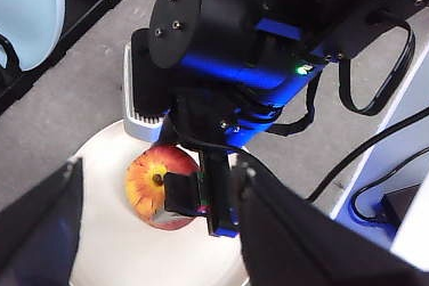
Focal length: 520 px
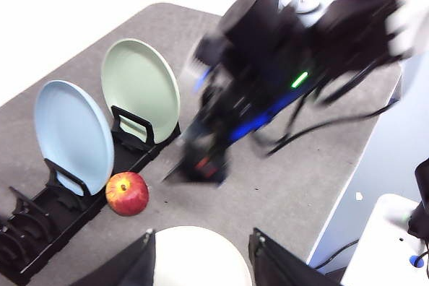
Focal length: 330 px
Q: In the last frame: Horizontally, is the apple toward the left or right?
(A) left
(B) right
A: (A)
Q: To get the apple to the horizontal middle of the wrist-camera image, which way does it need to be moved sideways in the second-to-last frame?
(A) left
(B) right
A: (B)
